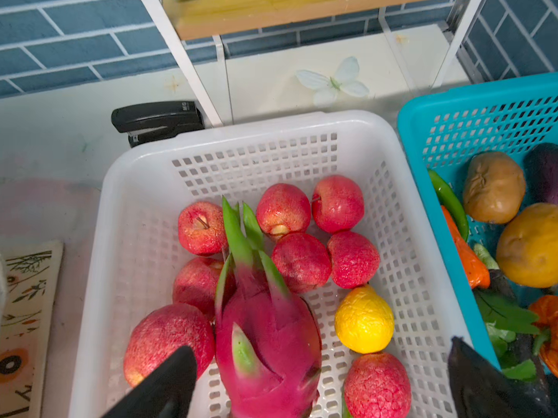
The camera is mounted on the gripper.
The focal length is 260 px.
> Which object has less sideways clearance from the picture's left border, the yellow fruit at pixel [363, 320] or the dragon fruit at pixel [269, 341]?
The dragon fruit.
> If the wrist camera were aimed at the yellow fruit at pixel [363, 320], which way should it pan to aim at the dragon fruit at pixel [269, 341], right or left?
Left.
